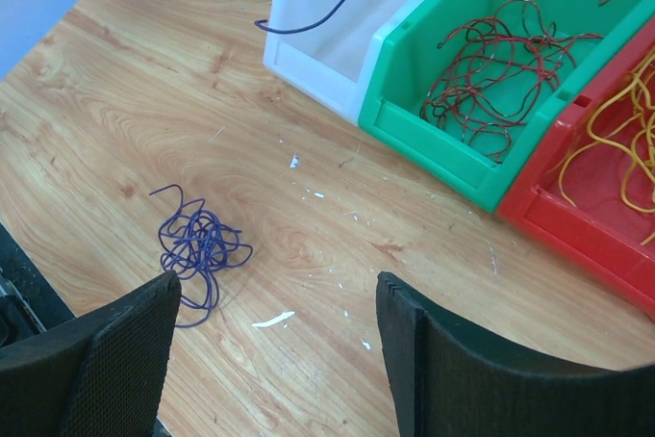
**Relative position in the image: is the red plastic bin near 594,231 right or left of the white plastic bin near 340,60?
A: right B: left**
A

**If someone slid the red plastic bin near 594,231 over to the white plastic bin near 340,60, would it travel up or down in the frame?
A: up B: down**
A

**So to get the white plastic bin near 340,60 to the red plastic bin near 594,231, are we moving it closer to the camera or farther from the camera?
A: closer B: farther**
A

